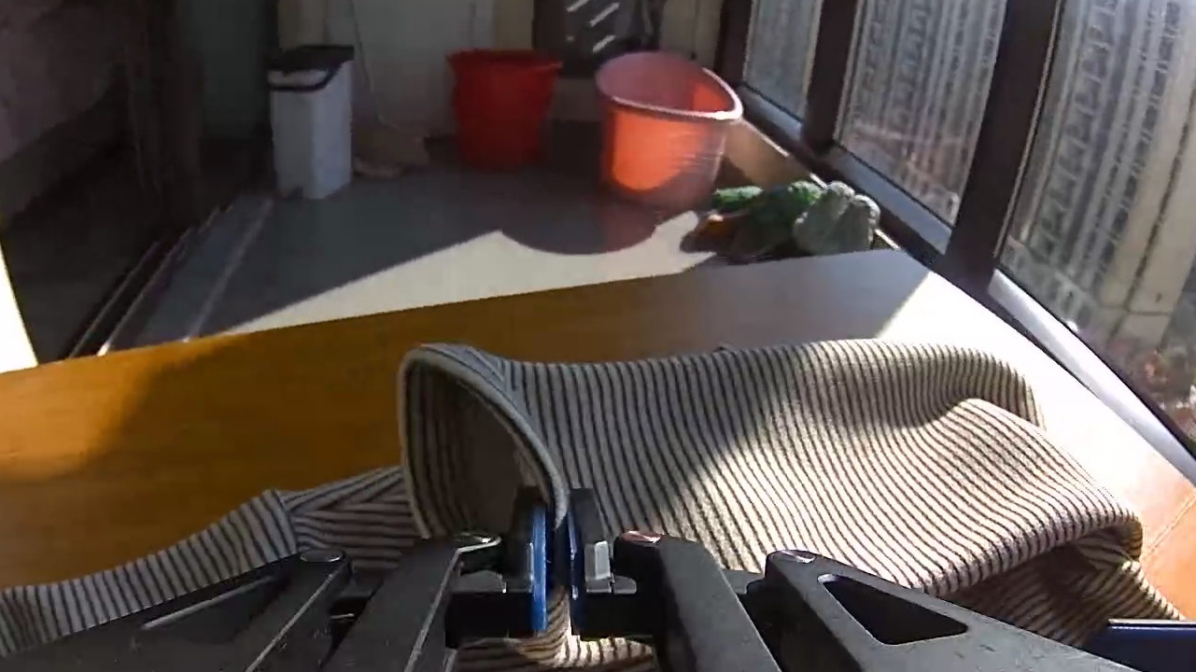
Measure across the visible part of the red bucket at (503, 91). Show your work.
Physical size ~ 27.2 cm
Edges: (454, 108), (548, 108)
Size in pixels = 548 - 454 = 94 px
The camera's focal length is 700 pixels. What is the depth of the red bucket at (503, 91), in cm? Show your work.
Depth = focal length * physical size / size in pixels = 700 * 27.2 / 94 = 202.6 cm
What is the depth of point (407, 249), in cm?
154.2
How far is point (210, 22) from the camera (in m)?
1.667
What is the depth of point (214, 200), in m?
1.554
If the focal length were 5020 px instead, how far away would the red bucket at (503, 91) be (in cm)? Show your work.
Depth = focal length * physical size / size in pixels = 5020 * 27.2 / 94 = 1452.6 cm
